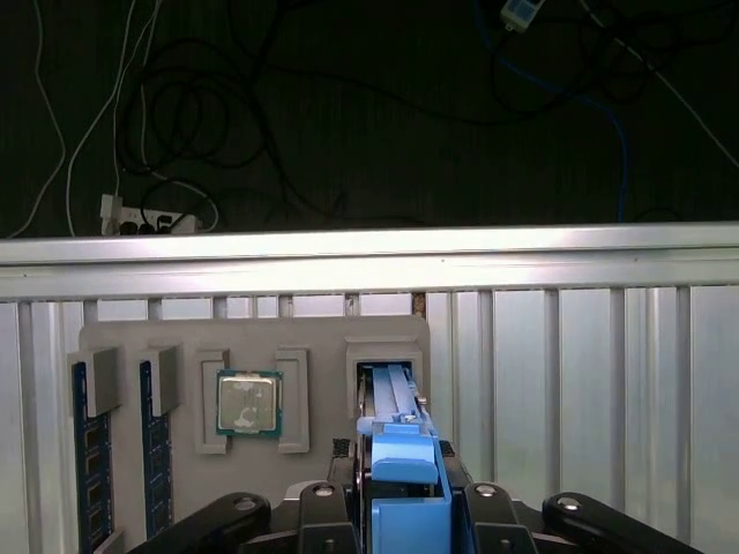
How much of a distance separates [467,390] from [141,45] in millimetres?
1208

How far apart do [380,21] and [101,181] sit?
779mm

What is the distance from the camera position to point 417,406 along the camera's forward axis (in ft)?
0.588

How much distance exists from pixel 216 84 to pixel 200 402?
1033 mm

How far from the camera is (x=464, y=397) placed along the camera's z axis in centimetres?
27.6

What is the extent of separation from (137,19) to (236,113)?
0.333 m

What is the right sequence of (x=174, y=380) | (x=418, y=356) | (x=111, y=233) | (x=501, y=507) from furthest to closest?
(x=111, y=233) → (x=174, y=380) → (x=418, y=356) → (x=501, y=507)

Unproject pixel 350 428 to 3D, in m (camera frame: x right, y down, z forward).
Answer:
(-0.011, 0.085, 0.267)

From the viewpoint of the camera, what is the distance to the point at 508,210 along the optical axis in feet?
3.607

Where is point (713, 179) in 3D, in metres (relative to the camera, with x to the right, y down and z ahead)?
(0.838, -0.253, 1.101)

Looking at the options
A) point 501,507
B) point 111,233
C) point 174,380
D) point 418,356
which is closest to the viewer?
point 501,507

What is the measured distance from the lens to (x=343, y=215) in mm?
1097

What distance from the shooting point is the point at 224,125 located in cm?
109.6

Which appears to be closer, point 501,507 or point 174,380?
point 501,507

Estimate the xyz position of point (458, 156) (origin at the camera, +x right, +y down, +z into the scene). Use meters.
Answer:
(0.215, -0.304, 1.094)

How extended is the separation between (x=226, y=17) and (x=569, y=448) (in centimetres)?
119.0

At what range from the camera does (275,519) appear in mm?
105

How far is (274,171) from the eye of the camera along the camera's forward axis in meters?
1.096

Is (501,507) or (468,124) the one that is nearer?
(501,507)

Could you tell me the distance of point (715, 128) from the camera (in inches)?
43.12

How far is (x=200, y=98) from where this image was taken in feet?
3.594

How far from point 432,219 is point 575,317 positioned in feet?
2.764

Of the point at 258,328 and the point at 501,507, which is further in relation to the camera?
the point at 258,328
